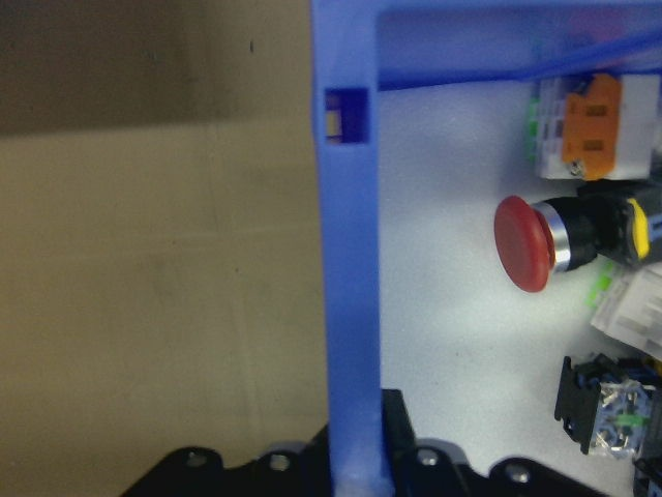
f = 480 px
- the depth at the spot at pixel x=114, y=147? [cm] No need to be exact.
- Approximately 29 cm.
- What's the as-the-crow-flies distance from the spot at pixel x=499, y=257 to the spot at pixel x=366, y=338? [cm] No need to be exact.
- About 17 cm apart.
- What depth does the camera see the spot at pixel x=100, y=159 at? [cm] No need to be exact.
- It's about 29 cm away.
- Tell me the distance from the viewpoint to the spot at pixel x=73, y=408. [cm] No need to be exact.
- Maybe 34 cm.
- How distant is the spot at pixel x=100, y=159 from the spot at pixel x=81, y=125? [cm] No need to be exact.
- Close to 2 cm.
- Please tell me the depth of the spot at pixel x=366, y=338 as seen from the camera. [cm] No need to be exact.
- Looks like 11 cm.
